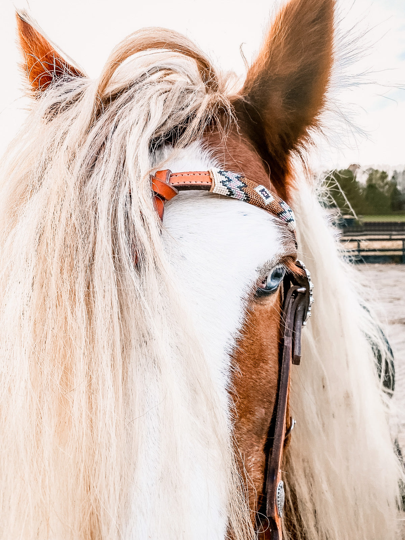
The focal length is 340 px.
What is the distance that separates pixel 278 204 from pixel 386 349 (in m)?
0.74

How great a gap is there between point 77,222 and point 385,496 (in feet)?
3.87

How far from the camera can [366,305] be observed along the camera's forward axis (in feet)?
3.67

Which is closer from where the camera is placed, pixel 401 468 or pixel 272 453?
pixel 272 453

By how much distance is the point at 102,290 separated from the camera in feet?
1.58

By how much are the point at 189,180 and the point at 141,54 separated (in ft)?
1.25

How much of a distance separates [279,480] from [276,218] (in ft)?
1.68

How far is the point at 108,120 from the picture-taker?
2.03 ft

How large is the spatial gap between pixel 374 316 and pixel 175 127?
88cm

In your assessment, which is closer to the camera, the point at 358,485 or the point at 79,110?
the point at 79,110

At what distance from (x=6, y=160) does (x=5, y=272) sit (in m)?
0.29

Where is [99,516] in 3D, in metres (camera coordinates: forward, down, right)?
(0.45, 0.33, -0.14)

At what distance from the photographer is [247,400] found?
1.88ft

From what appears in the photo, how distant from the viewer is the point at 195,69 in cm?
76

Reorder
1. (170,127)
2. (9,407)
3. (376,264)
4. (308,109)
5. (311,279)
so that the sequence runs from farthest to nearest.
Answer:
(376,264)
(311,279)
(308,109)
(170,127)
(9,407)

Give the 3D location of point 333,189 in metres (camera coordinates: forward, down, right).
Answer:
(1.18, -0.28, 0.46)

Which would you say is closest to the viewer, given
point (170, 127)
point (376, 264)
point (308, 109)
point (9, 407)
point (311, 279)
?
point (9, 407)

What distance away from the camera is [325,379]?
951 mm

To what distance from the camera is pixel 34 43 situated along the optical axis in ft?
2.44

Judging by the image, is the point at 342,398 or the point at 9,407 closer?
the point at 9,407

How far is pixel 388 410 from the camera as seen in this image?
1.07 meters

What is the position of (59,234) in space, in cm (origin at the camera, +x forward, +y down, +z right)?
(50, -5, -21)

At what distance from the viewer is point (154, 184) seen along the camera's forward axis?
1.79ft
